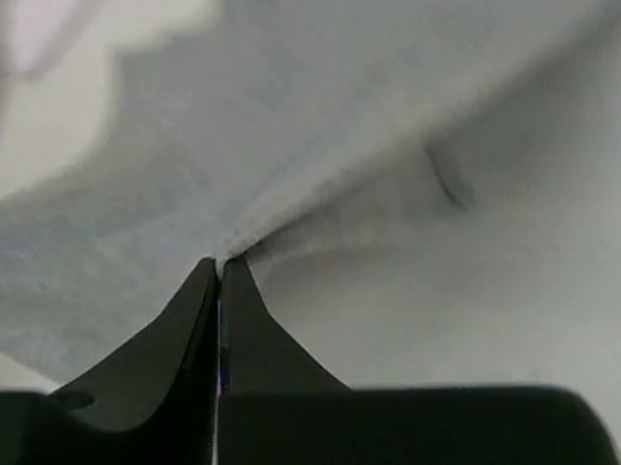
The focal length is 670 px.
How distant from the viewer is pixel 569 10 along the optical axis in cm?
30.0

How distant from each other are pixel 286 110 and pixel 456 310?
0.486ft

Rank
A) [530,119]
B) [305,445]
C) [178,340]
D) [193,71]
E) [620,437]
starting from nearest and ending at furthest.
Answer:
[305,445] → [178,340] → [620,437] → [530,119] → [193,71]

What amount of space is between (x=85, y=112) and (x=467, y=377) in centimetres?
39.2

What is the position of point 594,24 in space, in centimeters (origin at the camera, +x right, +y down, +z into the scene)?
(12.2, -9.0, 29.3)

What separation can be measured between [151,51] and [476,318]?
0.321 m

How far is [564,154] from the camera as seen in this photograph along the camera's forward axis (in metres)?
0.292

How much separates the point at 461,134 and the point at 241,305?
0.764ft

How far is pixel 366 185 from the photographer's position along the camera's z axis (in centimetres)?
34.2

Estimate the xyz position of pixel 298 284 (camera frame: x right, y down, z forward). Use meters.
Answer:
(-0.007, 0.028, 0.367)

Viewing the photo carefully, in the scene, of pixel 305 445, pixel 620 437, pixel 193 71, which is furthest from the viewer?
pixel 193 71

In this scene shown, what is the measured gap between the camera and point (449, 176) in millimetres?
322

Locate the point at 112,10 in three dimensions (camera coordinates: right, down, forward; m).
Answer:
(-0.170, -0.191, 0.549)

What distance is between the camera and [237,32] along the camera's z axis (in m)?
0.432

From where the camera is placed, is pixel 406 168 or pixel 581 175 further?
pixel 406 168

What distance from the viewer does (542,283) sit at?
28.8 cm

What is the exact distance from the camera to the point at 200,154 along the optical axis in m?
0.408

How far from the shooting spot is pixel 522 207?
299mm

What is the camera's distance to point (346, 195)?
0.346 metres

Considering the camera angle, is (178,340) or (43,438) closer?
(43,438)

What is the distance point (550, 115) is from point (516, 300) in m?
0.082

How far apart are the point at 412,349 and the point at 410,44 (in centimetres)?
15.3
